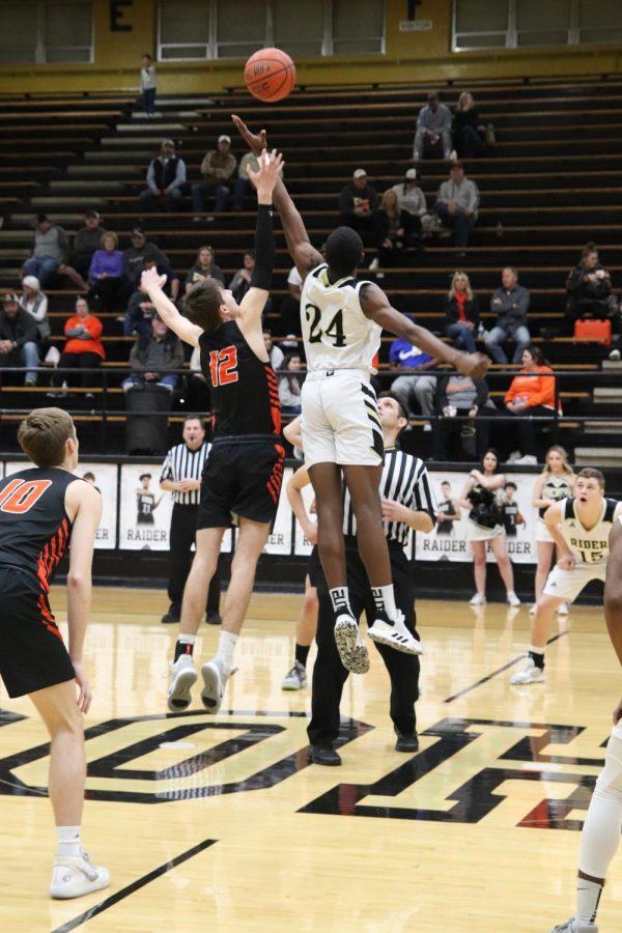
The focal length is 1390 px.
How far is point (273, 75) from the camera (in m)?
7.375
